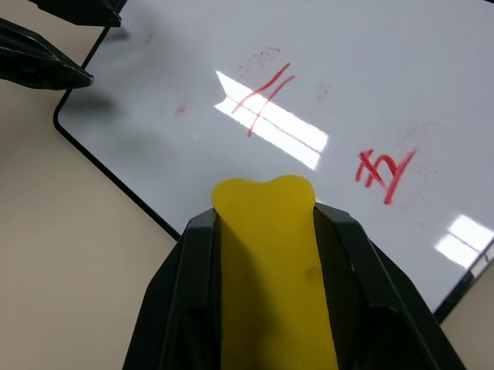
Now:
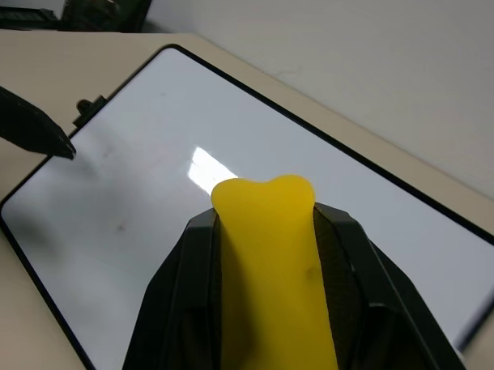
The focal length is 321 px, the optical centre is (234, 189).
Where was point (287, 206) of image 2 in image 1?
moved
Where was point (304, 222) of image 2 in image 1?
moved
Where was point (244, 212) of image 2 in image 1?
moved
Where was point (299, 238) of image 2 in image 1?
moved
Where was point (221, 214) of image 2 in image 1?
on the gripper
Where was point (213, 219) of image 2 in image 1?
on the gripper
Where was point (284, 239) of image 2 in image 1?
moved
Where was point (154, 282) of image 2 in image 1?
on the gripper
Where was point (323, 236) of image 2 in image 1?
on the gripper
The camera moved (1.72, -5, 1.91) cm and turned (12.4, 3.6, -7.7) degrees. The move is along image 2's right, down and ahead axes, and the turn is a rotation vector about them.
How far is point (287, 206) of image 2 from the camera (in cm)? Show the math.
In image 1: it moved, so can't triangulate
Depth ≈ 9.8 cm
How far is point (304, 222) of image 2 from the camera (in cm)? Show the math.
In image 1: it moved, so can't triangulate
Depth ≈ 9.7 cm
